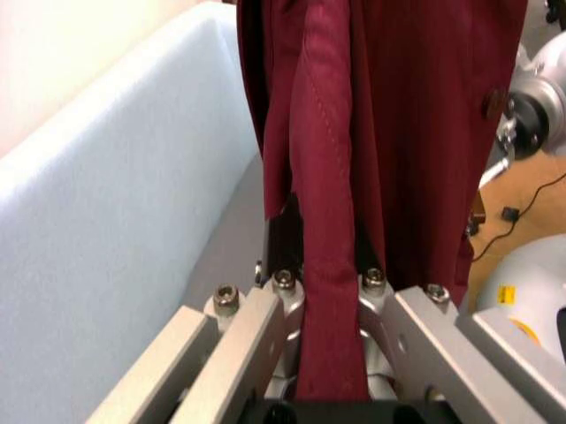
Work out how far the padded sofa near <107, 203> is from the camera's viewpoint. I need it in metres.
The camera is 0.558 metres from the padded sofa near <107, 203>.
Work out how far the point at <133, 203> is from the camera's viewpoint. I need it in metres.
The camera is 0.606 metres from the point at <133, 203>.
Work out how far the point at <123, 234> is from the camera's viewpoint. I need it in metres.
The camera is 0.590 metres from the point at <123, 234>.
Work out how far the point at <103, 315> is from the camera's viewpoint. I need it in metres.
The camera is 0.557 metres from the point at <103, 315>.
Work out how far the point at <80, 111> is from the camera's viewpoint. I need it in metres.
The camera is 0.532 metres from the point at <80, 111>.
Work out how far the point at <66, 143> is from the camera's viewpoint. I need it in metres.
The camera is 0.498 metres from the point at <66, 143>.
